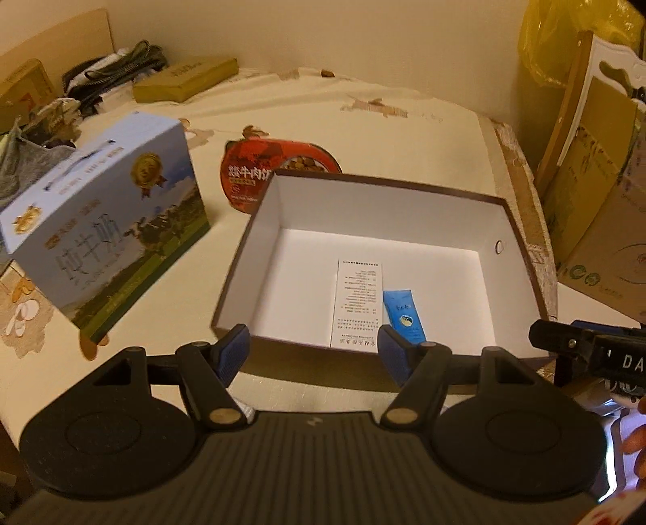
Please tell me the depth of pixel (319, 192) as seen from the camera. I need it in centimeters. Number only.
41.6

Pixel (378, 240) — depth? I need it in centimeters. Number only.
46.8

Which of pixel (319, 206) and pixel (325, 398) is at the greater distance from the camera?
pixel (319, 206)

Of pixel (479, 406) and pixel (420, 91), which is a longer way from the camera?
pixel (420, 91)

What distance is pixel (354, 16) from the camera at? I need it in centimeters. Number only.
77.7

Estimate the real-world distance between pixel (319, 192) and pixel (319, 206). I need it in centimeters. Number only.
2.6

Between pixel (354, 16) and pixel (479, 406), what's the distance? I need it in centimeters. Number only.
112.2

